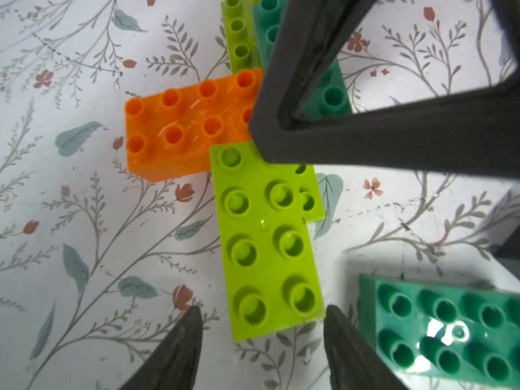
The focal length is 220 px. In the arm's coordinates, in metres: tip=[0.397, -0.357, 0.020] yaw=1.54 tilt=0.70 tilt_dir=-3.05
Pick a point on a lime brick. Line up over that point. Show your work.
Lime brick: pixel (266, 242)
Spot straight below the gripper: (269, 309)
Offset right in the picture ≈ 0.002 m
Offset up in the picture ≈ 0.029 m
Picture right, in the arm's axes = (cos(yaw), sin(yaw)) = (cos(1.54), sin(1.54)) = (0.031, 1.000)
Picture up, in the arm's axes = (-sin(yaw), cos(yaw)) = (-1.000, 0.031)
Move = offset right × picture right + offset up × picture up = 0.002 × (0.031, 1.000) + 0.029 × (-1.000, 0.031) = (-0.029, 0.003) m
Goal = tip + move = (0.397, -0.357) + (-0.029, 0.003) = (0.368, -0.354) m
Distance to move = √((-0.029)² + 0.003²) = 0.029 m
Lined up to begin with (within 0.02 m)? 0.029 ≥ 0.02, so no
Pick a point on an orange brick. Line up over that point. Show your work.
Orange brick: pixel (185, 124)
Spot straight below the gripper: (269, 309)
Offset right in the picture ≈ -0.033 m
Offset up in the picture ≈ 0.076 m
Picture right, in the arm's axes = (cos(yaw), sin(yaw)) = (cos(1.54), sin(1.54)) = (0.031, 1.000)
Picture up, in the arm's axes = (-sin(yaw), cos(yaw)) = (-1.000, 0.031)
Move = offset right × picture right + offset up × picture up = -0.033 × (0.031, 1.000) + 0.076 × (-1.000, 0.031) = (-0.077, -0.031) m
Goal = tip + move = (0.397, -0.357) + (-0.077, -0.031) = (0.320, -0.388) m
Distance to move = √((-0.077)² + (-0.031)²) = 0.083 m
Lined up to begin with (within 0.02 m)? 0.083 ≥ 0.02, so no
